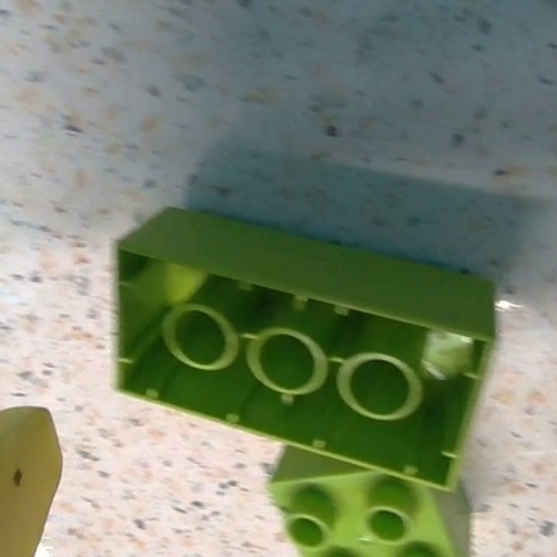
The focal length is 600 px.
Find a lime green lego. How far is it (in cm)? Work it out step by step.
Location: (350, 354)
Edges: (119, 295), (479, 388)
Span in the image = √((479 - 119)² + (388 - 295)²) = 372 px
Real span ≈ 6.1 cm
Depth = focal length · real span / span in the image = 600 · 6.1 / 372 = 9.8 cm
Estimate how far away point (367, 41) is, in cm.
10.0
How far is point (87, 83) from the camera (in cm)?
11.6
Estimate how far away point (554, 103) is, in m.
0.096
